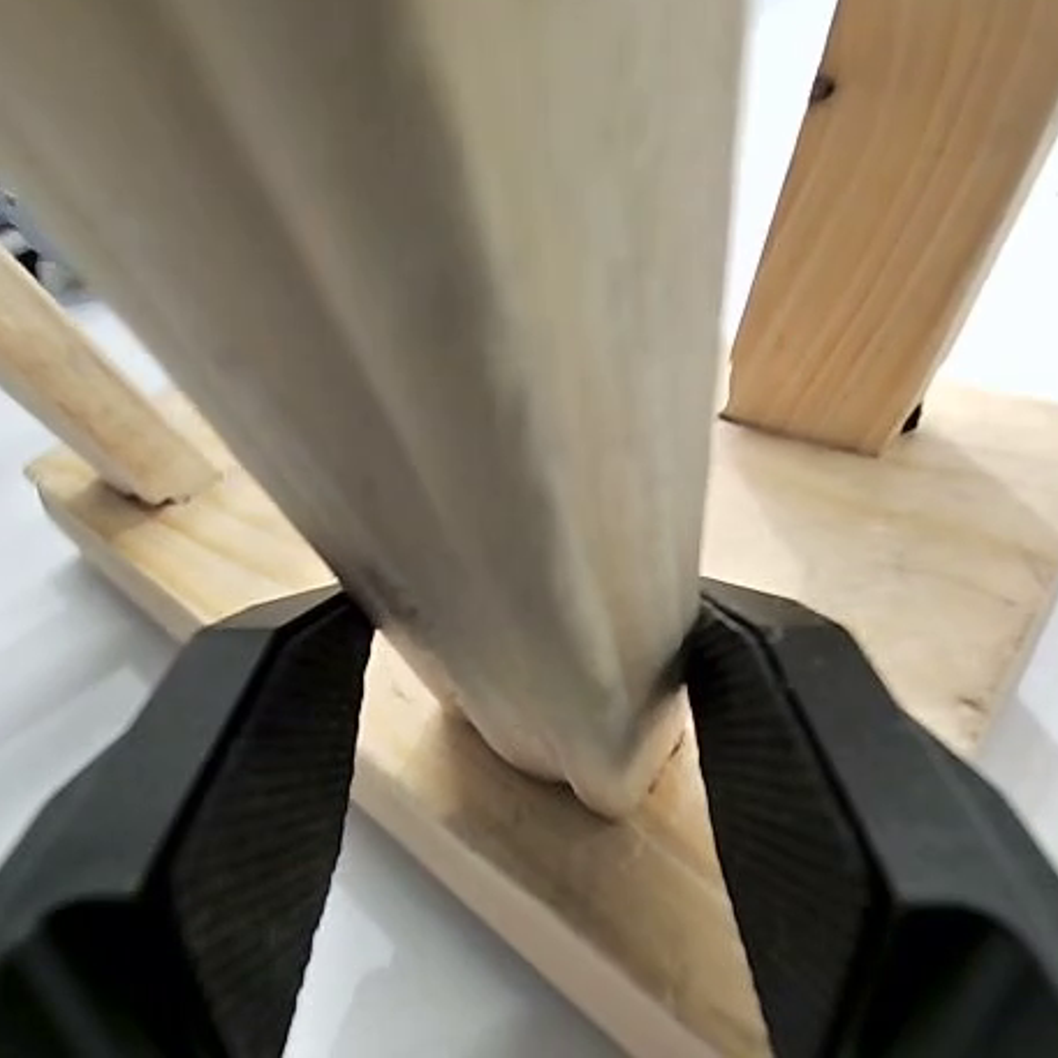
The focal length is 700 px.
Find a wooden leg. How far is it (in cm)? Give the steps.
Position in the image: (959, 49)
Opposite edges: (803, 123), (1010, 216)
Size in pixels = √((1010 − 803)² + (216 − 123)²) = 227 px
Actual size ≈ 4.0 cm
Depth = focal length × actual size / size in pixels = 700 × 4.0 / 227 = 12.3 cm
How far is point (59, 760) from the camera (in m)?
0.17
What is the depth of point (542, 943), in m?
0.10
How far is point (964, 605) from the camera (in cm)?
12.3
